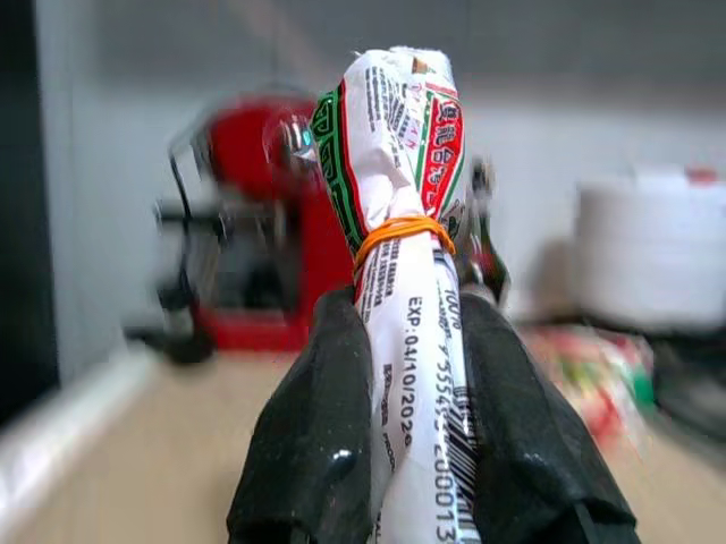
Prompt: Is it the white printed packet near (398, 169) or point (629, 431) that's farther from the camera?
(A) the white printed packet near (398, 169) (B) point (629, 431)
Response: B

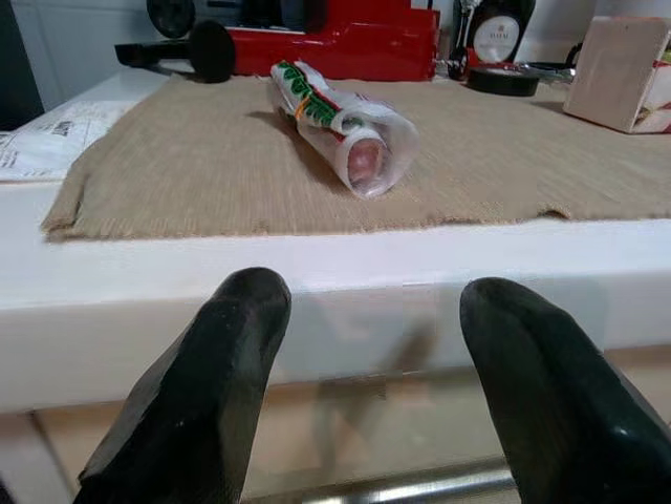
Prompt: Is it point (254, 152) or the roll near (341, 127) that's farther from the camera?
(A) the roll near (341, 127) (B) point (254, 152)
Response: B

